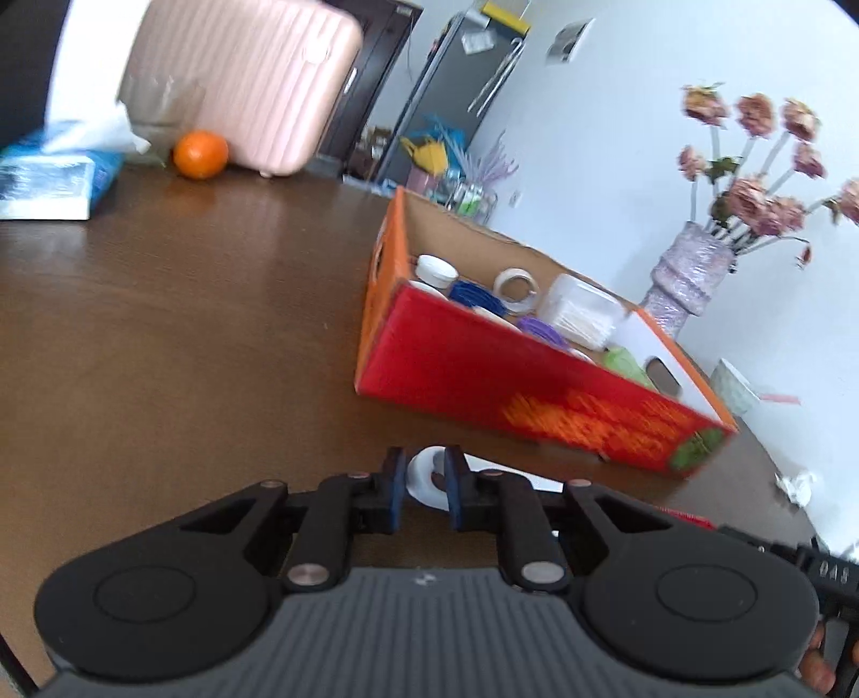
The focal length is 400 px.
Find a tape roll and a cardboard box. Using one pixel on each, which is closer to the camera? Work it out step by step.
Tape roll: at (523, 306), depth ~ 40.1 cm
Cardboard box: at (430, 355), depth ~ 19.5 cm
Depths: 19.5 < 40.1
Answer: cardboard box
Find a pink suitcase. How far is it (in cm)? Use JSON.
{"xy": [273, 64], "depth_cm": 34.0}
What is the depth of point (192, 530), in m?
0.07
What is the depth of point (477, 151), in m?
2.48
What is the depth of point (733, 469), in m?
0.38
